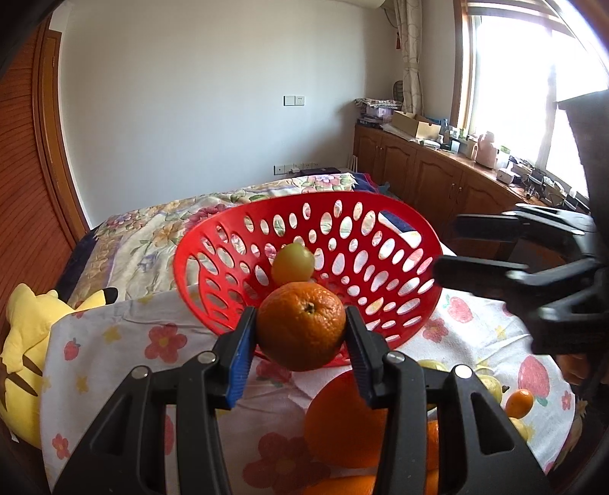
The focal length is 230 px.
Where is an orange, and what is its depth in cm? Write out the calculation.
Position in the image: (301, 316)
Edges: (256, 322), (344, 330)
Apparent size = √((344 − 256)² + (330 − 322)²) = 88 px
True size ≈ 3.9 cm
Distance = focal length × true size ÷ apparent size = 230 × 3.9 ÷ 88 = 10.2 cm
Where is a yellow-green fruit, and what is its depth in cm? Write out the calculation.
Position in the image: (295, 262)
Edges: (271, 266), (314, 259)
Apparent size = √((314 − 271)² + (266 − 259)²) = 44 px
True size ≈ 5.0 cm
Distance = focal length × true size ÷ apparent size = 230 × 5.0 ÷ 44 = 26.1 cm
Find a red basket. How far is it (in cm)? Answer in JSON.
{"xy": [364, 262], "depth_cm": 29.2}
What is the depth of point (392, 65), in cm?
154.1
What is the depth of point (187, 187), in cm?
170.7
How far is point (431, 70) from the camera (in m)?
1.224
